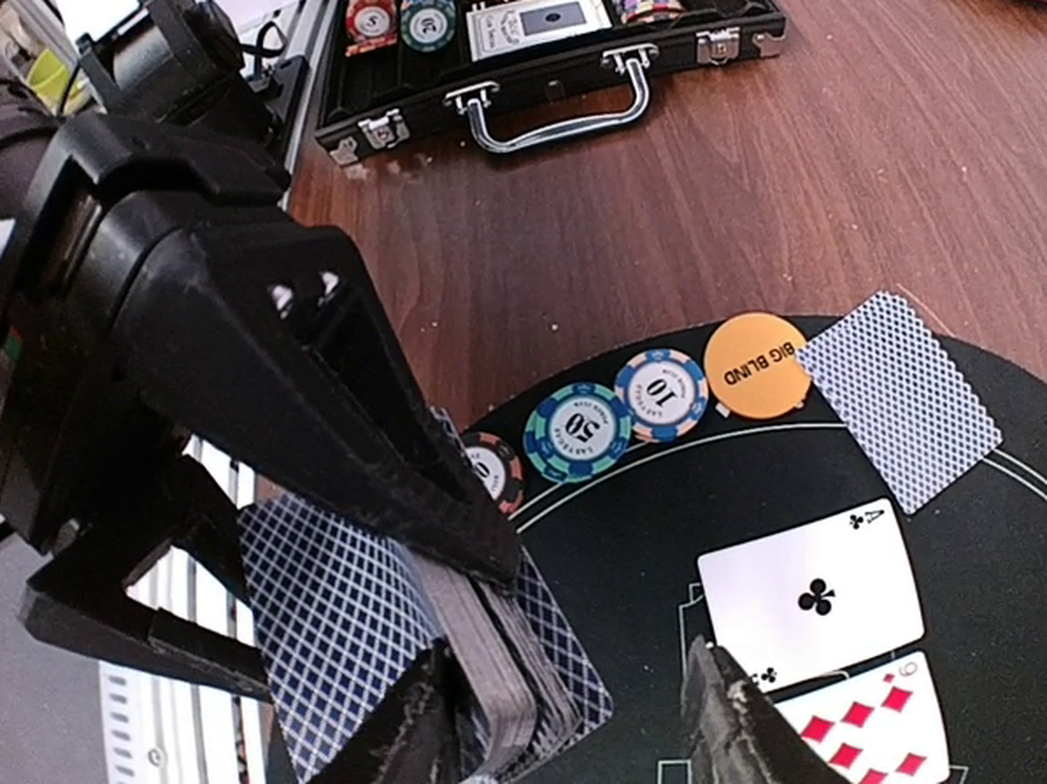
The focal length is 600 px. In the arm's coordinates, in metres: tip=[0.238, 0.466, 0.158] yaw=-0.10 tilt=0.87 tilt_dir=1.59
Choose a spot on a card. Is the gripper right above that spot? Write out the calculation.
Card: at (811, 600)
Going straight down, the gripper lands at: (575, 676)
Gap right in the picture ≈ 0.076 m
Gap up in the picture ≈ 0.012 m
Picture right, in the arm's axes = (cos(yaw), sin(yaw)) = (cos(-0.10), sin(-0.10)) = (0.995, -0.100)
Picture up, in the arm's axes = (-sin(yaw), cos(yaw)) = (0.100, 0.995)
Move = gap right * picture right + gap up * picture up = 0.076 * (0.995, -0.100) + 0.012 * (0.100, 0.995) = (0.077, 0.004) m
Goal = tip + move = (0.238, 0.466) + (0.077, 0.004) = (0.315, 0.470) m
Distance to move = sqrt(0.077^2 + 0.004^2) = 0.077 m
Lined up (within 0.02 m)? 0.077 >= 0.02, so no
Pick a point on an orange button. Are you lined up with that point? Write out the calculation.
Orange button: at (756, 376)
Going straight down, the gripper lands at: (575, 676)
Gap right in the picture ≈ 0.063 m
Gap up in the picture ≈ 0.108 m
Picture right, in the arm's axes = (cos(yaw), sin(yaw)) = (cos(-0.10), sin(-0.10)) = (0.995, -0.100)
Picture up, in the arm's axes = (-sin(yaw), cos(yaw)) = (0.100, 0.995)
Move = gap right * picture right + gap up * picture up = 0.063 * (0.995, -0.100) + 0.108 * (0.100, 0.995) = (0.073, 0.101) m
Goal = tip + move = (0.238, 0.466) + (0.073, 0.101) = (0.311, 0.567) m
Distance to move = sqrt(0.073^2 + 0.101^2) = 0.125 m
Lined up (within 0.02 m)? 0.125 >= 0.02, so no
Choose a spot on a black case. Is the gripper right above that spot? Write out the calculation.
Black case: at (393, 95)
Going straight down, the gripper lands at: (575, 676)
Gap right in the picture ≈ -0.117 m
Gap up in the picture ≈ 0.290 m
Picture right, in the arm's axes = (cos(yaw), sin(yaw)) = (cos(-0.10), sin(-0.10)) = (0.995, -0.100)
Picture up, in the arm's axes = (-sin(yaw), cos(yaw)) = (0.100, 0.995)
Move = gap right * picture right + gap up * picture up = -0.117 * (0.995, -0.100) + 0.290 * (0.100, 0.995) = (-0.087, 0.300) m
Goal = tip + move = (0.238, 0.466) + (-0.087, 0.300) = (0.151, 0.766) m
Distance to move = sqrt((-0.087)^2 + 0.300^2) = 0.312 m
Lined up (within 0.02 m)? 0.312 >= 0.02, so no
